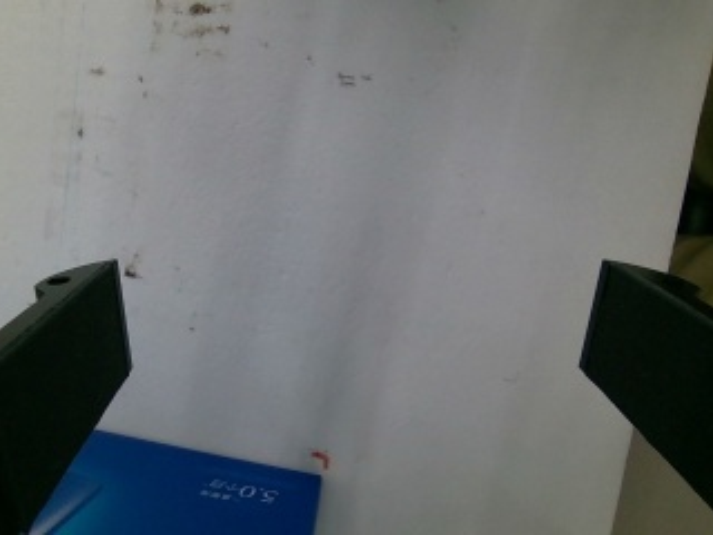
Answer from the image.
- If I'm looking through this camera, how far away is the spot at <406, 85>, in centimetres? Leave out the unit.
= 23.3
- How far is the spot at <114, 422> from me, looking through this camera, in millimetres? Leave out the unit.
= 244
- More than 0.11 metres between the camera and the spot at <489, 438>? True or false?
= true
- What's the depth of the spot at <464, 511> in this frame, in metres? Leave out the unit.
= 0.246
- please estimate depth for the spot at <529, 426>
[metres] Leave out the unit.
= 0.244
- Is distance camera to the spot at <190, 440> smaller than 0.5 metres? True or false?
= true
